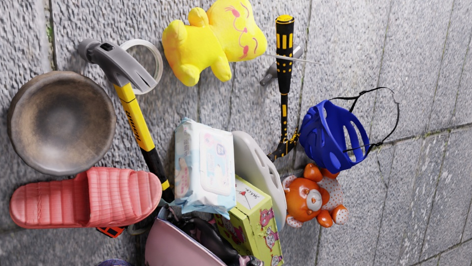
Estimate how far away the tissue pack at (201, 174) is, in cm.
86.5
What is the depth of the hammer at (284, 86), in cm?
95.1
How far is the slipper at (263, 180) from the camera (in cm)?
99.3
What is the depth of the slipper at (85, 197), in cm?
75.3
